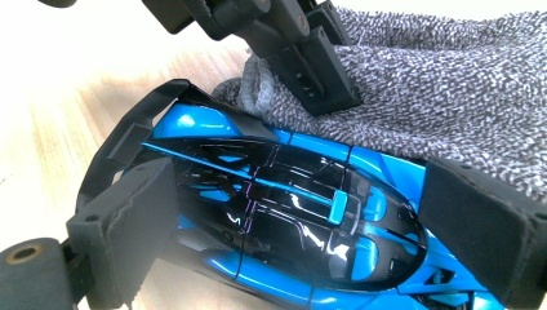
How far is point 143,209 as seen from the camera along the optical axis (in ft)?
0.222

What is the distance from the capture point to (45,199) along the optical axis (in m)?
0.133

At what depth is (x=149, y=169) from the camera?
77 millimetres

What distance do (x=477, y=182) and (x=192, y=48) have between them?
0.172m

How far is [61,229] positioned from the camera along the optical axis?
125 millimetres

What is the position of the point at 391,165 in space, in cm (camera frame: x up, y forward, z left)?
(-0.4, 10.3, -4.3)

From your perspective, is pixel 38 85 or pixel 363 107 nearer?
pixel 363 107

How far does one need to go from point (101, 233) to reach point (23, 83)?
18.1 centimetres

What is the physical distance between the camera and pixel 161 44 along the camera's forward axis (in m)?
0.185

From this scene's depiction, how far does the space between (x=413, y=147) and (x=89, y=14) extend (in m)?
0.237

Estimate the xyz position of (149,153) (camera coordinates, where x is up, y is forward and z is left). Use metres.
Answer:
(0.001, 0.110, 0.049)

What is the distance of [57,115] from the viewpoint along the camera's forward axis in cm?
15.9

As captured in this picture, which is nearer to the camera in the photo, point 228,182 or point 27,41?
point 228,182

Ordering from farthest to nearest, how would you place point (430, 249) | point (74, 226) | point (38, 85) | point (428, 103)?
1. point (38, 85)
2. point (428, 103)
3. point (430, 249)
4. point (74, 226)

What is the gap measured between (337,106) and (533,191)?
0.070 m

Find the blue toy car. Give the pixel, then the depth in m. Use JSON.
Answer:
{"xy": [289, 218], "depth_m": 0.089}

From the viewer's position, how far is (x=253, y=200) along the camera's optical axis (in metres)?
0.093

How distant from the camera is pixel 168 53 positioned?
0.593ft
